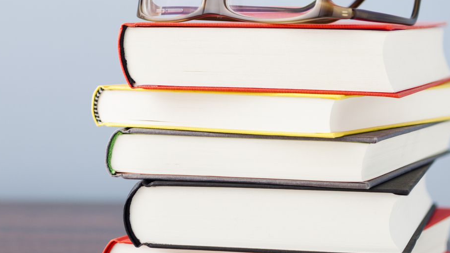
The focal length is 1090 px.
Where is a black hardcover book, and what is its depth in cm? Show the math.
Position in the image: (280, 216)
Edge pixels: (123, 216), (429, 218)
Size in pixels = √((429 - 123)² + (218 - 216)²) = 306 px
True size ≈ 15.9 cm
Distance from the camera = focal length × true size / size in pixels = 1090 × 15.9 / 306 = 56.6 cm
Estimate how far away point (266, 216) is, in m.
0.56
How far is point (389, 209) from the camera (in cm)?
55.0
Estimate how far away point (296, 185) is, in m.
0.56
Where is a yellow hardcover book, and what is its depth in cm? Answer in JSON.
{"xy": [280, 109], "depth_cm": 55.6}
